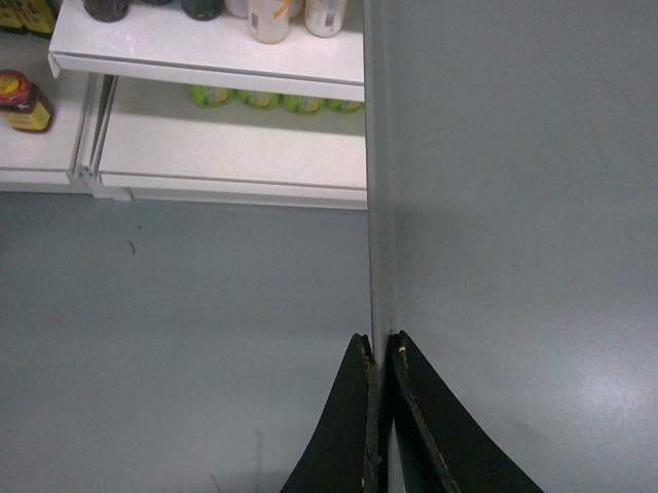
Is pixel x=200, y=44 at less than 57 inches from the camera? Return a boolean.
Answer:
true
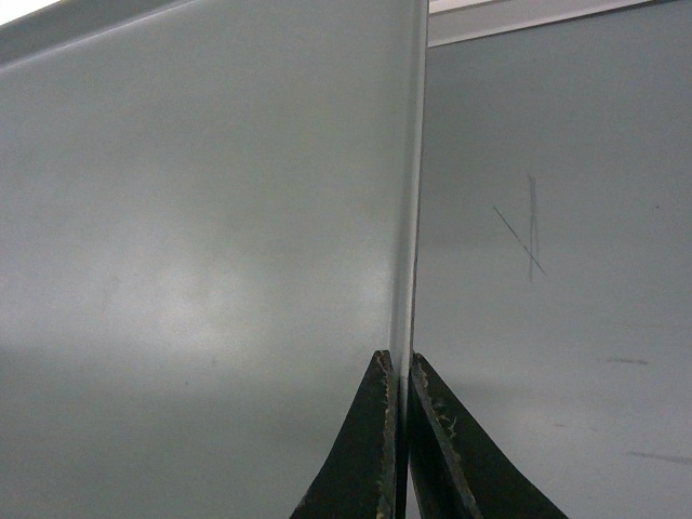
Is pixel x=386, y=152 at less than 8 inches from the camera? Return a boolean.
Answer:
true
